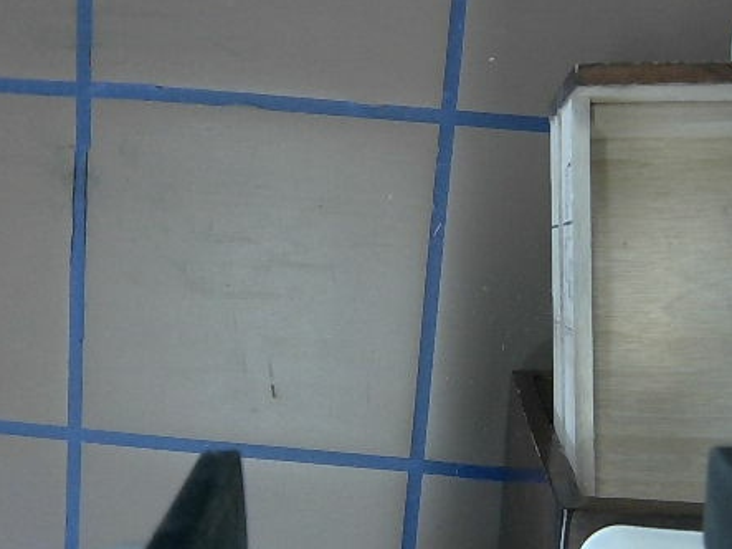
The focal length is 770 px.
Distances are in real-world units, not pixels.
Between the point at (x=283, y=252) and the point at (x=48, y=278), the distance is 16 cm.
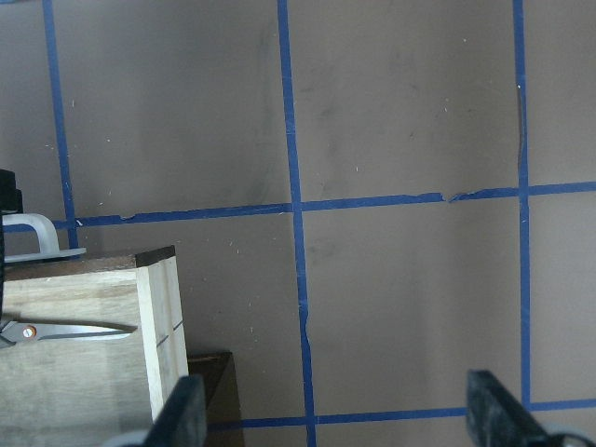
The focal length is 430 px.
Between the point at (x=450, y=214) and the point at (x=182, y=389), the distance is 38 cm.
